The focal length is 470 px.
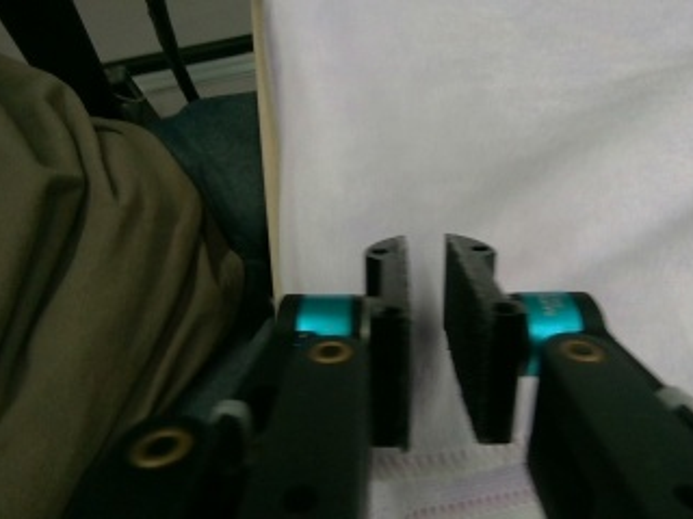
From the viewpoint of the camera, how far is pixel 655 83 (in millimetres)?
214

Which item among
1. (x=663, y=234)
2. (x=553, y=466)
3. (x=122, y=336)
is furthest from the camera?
(x=122, y=336)

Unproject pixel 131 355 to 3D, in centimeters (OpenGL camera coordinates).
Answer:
(-11.1, -5.0, -25.1)

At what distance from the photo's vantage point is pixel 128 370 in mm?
249

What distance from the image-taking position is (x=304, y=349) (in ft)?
0.232

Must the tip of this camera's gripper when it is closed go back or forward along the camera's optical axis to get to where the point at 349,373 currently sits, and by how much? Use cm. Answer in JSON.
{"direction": "back", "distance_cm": 4.7}

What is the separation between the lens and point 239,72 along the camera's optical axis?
4.282ft

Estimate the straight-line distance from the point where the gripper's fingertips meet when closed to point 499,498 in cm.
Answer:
6.1

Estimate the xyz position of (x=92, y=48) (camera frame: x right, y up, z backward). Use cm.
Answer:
(-23.4, 19.5, -44.8)

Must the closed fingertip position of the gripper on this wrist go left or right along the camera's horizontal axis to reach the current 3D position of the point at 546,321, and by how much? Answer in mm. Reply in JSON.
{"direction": "right", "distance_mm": 18}

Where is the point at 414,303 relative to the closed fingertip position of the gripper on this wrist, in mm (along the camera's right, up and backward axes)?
(9, -10, -61)

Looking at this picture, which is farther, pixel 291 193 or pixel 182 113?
pixel 182 113

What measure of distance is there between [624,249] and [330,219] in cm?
11.6

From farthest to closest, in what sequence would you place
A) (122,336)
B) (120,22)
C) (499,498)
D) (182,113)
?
(120,22)
(182,113)
(122,336)
(499,498)

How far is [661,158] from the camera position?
0.190 m

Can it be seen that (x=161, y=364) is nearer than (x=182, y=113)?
Yes

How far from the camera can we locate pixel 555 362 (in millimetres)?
65

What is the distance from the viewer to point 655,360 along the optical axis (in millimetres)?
146

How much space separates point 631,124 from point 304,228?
153 mm

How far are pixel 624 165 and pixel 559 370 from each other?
0.541 feet

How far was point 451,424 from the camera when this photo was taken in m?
0.140

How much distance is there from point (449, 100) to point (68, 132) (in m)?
0.232

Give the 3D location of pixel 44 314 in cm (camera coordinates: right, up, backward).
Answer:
(-14.8, -2.7, -23.9)

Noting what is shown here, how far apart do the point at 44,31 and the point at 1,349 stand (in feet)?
0.990

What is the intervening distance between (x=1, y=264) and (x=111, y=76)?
3.645ft

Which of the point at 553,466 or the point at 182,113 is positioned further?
the point at 182,113

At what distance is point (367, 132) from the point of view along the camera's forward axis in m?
0.228
